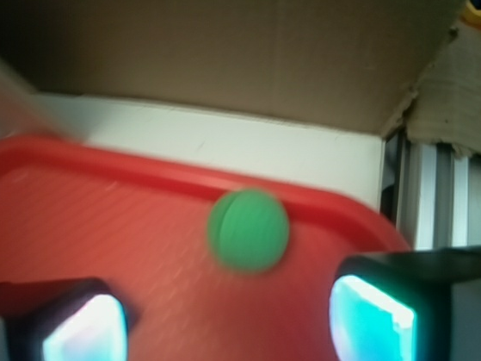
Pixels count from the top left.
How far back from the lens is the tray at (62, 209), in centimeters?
17.3 cm

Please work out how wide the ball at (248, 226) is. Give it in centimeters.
3.8 cm

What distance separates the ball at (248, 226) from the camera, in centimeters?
12.6 cm

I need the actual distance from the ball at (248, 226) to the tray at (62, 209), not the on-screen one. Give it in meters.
0.122 m

